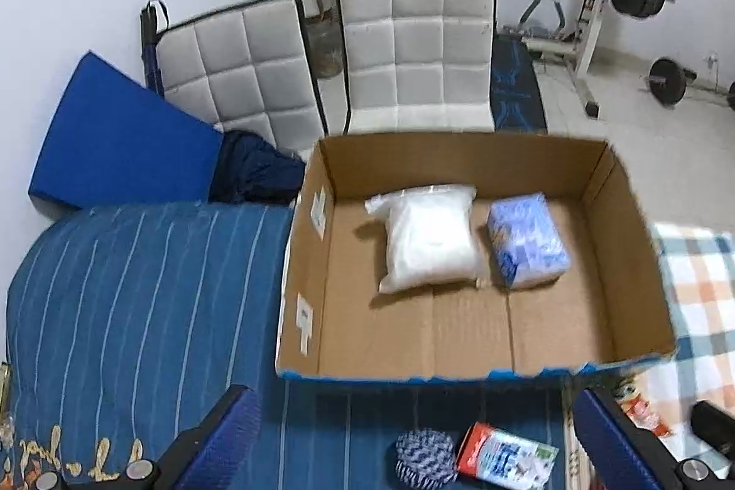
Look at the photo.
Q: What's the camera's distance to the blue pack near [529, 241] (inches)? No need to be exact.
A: Maybe 17 in.
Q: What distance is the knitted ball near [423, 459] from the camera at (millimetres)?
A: Maybe 347 mm.
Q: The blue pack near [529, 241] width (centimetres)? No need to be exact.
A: Just about 8 cm.
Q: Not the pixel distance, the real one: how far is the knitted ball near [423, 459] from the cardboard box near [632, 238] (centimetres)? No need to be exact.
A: It comes to 32 cm.
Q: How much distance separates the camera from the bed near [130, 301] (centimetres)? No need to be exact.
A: 48 cm or so.
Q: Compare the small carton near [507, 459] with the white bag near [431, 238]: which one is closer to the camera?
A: Should be the small carton.
